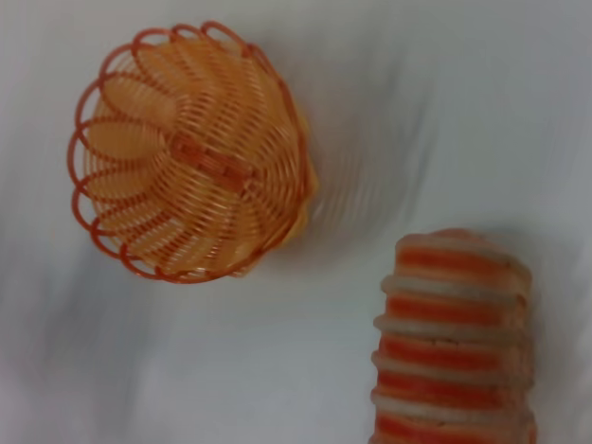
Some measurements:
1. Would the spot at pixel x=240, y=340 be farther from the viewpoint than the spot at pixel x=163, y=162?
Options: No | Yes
No
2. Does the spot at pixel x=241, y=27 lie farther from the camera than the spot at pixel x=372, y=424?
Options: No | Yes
Yes
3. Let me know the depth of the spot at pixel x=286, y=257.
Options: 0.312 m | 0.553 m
0.312 m
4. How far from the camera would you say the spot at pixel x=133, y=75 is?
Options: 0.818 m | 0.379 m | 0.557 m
0.379 m
